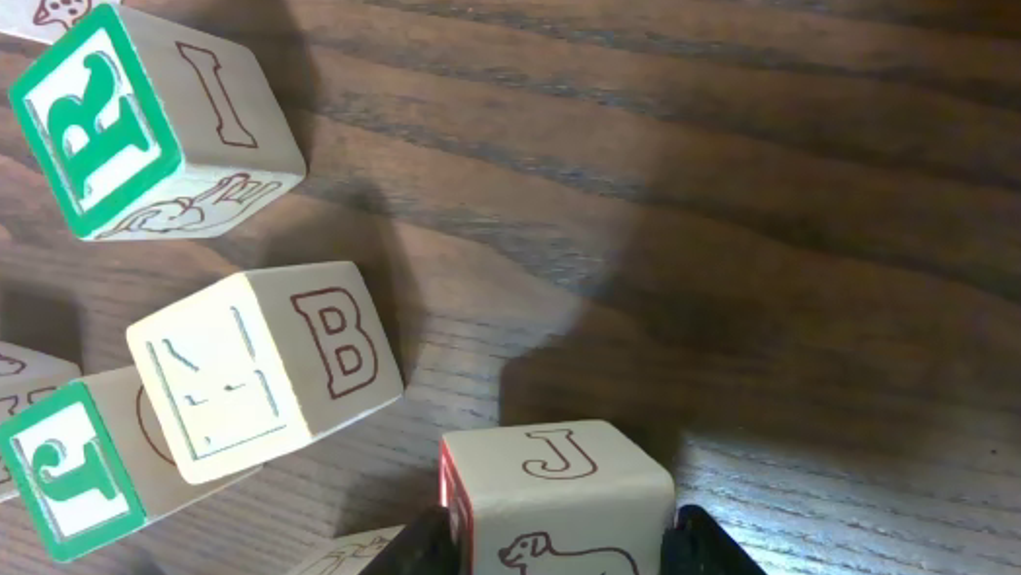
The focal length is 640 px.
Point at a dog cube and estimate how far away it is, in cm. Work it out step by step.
Pixel: (143, 98)
Edge pixels: (98, 7), (207, 236)
Span in the image = √((207 − 98)² + (236 − 7)²) = 254 px
Physical span ≈ 4.3 cm
Depth = focal length × physical span / span in the image = 640 × 4.3 / 254 = 10.8 cm
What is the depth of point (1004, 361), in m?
0.097
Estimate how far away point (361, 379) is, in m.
0.117
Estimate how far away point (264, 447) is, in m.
0.104
